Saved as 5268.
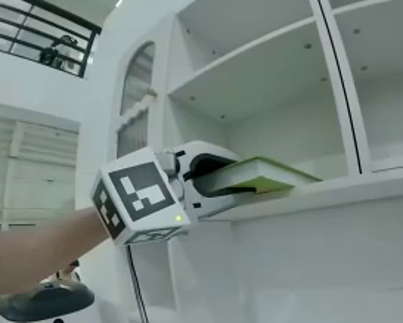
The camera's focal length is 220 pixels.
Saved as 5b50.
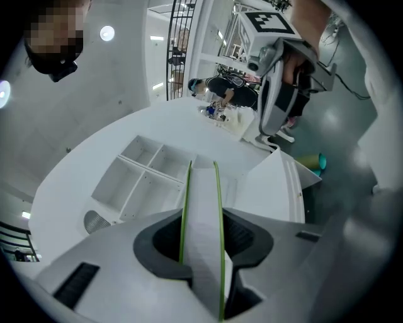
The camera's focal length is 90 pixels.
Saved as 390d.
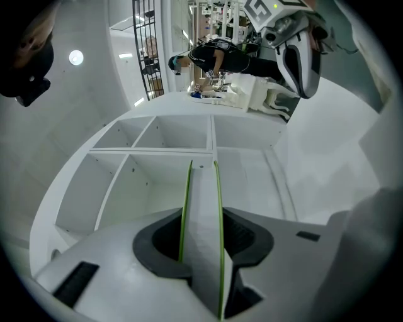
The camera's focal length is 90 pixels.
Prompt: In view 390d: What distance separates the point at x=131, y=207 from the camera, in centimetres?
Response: 31.1 cm

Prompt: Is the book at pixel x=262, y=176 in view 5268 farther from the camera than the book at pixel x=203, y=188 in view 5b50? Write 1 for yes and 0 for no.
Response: 1

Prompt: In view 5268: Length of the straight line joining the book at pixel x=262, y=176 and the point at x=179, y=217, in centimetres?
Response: 11.4 cm

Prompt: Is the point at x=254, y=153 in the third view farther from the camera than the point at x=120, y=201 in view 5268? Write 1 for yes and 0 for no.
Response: 1

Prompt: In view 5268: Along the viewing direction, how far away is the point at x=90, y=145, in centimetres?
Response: 175.9 cm

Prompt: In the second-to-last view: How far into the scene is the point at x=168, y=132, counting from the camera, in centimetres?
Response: 126.0 cm

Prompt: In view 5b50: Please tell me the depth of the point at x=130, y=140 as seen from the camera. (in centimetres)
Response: 77.1 cm

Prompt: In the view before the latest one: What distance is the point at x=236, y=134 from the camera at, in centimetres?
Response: 149.9 cm

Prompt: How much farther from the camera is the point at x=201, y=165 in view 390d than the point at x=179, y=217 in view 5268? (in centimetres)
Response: 11.4 cm

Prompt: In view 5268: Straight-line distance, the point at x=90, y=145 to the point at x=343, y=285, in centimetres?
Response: 183.9 cm

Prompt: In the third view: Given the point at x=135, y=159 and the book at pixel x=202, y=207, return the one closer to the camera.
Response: The book at pixel x=202, y=207

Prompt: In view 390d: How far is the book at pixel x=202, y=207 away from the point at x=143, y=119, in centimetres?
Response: 62.9 cm

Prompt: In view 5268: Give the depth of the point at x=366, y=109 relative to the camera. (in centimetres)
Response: 47.7 cm

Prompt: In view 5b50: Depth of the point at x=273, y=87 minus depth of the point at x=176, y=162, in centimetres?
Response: -93.7 cm

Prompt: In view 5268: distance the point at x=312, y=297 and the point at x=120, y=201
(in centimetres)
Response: 52.1 cm

